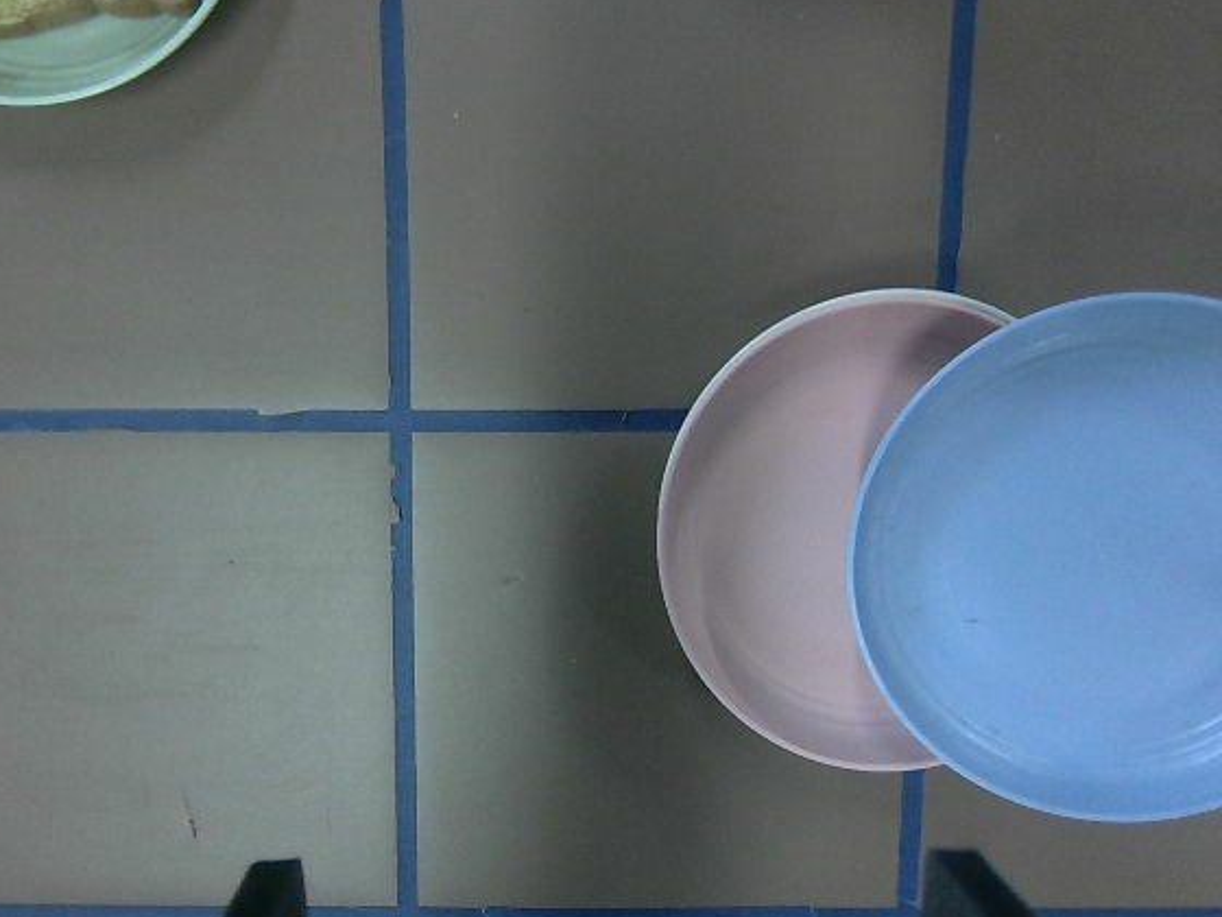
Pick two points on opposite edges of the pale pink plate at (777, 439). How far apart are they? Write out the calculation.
True span ~ 19.7 cm
Opposite edges: (778, 742), (855, 292)
Span in pixels = sqrt((855 - 778)**2 + (742 - 292)**2) = 457 px
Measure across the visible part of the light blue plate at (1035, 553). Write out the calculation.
True span ~ 19.6 cm
Opposite edges: (1035, 315), (1035, 806)
Span in pixels = 806 - 315 = 491 px
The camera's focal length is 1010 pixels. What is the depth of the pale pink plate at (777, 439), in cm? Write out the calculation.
Distance = focal length * true span / span in pixels = 1010 * 19.7 / 457 = 43.5 cm
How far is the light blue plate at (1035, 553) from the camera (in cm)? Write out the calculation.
Distance = focal length * true span / span in pixels = 1010 * 19.6 / 491 = 40.3 cm
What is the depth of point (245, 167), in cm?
44.0
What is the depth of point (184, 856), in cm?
49.2
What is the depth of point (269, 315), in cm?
44.9
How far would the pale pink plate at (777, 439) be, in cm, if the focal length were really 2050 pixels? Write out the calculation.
Distance = focal length * true span / span in pixels = 2050 * 19.7 / 457 = 88.4 cm
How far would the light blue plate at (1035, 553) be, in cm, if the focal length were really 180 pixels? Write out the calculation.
Distance = focal length * true span / span in pixels = 180 * 19.6 / 491 = 7.2 cm
